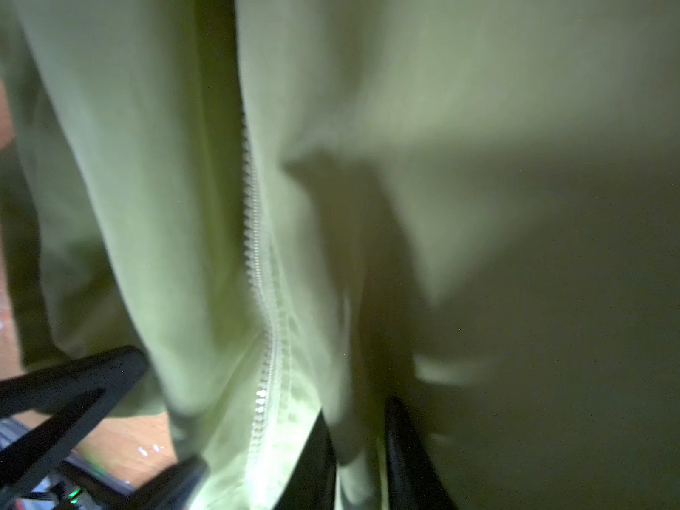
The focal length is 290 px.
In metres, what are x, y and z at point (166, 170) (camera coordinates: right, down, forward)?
(-0.040, -0.018, 0.069)

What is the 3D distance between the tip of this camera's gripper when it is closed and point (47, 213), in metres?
0.135

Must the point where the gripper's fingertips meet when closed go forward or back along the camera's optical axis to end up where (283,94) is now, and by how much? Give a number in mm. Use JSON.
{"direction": "back", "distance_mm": 31}

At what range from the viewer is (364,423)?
8.2 cm

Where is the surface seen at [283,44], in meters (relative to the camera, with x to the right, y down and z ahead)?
(-0.012, -0.041, 0.060)

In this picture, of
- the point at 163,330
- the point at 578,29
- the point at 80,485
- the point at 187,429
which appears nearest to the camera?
the point at 578,29

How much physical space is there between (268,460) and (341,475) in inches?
2.61

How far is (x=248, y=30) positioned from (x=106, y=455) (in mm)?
391

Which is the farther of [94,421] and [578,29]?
[94,421]

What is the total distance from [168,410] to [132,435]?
0.710 feet

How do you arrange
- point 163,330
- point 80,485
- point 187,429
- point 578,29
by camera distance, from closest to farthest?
1. point 578,29
2. point 163,330
3. point 187,429
4. point 80,485

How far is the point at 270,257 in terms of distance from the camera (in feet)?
0.314

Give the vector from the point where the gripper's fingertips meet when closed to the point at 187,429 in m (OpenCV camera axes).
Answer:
(-0.062, 0.011, 0.015)

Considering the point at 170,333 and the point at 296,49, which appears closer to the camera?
the point at 296,49

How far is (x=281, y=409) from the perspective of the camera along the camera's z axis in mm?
118

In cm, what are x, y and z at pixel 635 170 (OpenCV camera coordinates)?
(6.4, -1.7, 5.7)

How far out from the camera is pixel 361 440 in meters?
0.080

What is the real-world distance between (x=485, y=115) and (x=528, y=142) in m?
0.011

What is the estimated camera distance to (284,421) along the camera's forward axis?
11.9 centimetres

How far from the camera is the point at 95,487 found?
309mm

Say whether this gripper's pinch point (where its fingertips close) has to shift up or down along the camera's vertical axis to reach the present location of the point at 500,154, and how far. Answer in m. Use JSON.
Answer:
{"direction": "up", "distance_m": 0.071}

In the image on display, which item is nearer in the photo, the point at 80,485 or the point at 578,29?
the point at 578,29

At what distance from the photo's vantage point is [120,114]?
6.4cm

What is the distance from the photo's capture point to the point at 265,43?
61mm

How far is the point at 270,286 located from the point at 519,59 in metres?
0.091

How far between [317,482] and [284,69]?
0.085m

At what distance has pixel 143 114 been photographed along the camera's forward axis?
2.50 inches
